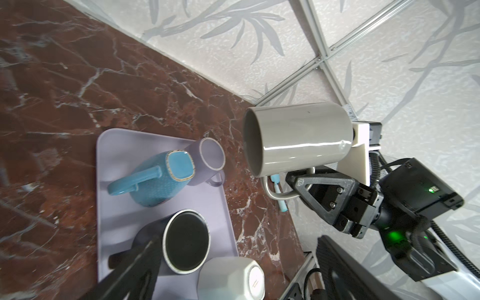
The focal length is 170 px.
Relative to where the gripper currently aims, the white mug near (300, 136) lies 2.7 inches right and 0.7 inches up.
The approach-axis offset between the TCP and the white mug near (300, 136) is 4.1 inches.
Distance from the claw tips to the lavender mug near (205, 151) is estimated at 10.8 inches.
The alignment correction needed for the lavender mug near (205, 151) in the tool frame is 2.6 inches left and 3.0 inches down.
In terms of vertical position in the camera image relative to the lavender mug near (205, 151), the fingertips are further down.
